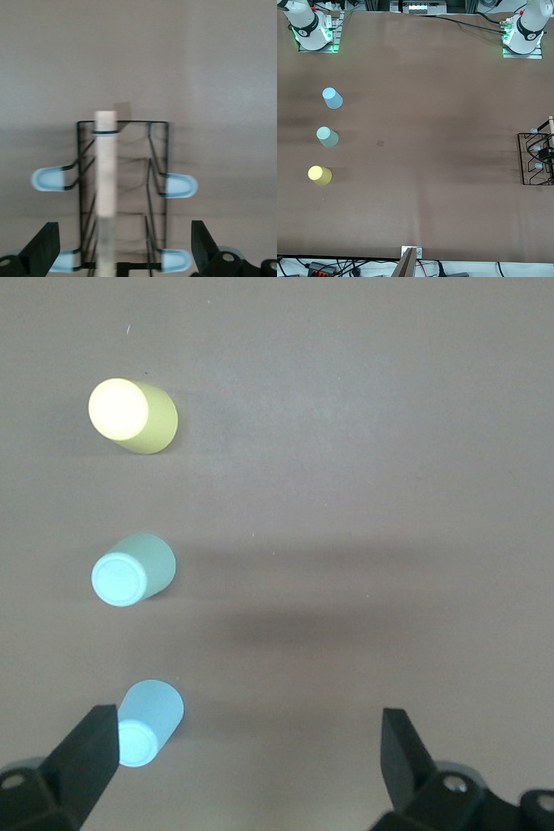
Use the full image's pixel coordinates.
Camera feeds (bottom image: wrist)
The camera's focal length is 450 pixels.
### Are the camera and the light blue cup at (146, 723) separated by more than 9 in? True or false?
True

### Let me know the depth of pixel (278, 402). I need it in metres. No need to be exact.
~0.50 m

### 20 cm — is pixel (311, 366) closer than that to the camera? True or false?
False

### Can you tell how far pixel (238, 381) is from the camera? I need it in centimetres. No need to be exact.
~49 cm

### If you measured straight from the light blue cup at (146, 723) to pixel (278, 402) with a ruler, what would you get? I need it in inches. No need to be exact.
~15 in

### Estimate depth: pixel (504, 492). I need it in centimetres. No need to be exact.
~51 cm

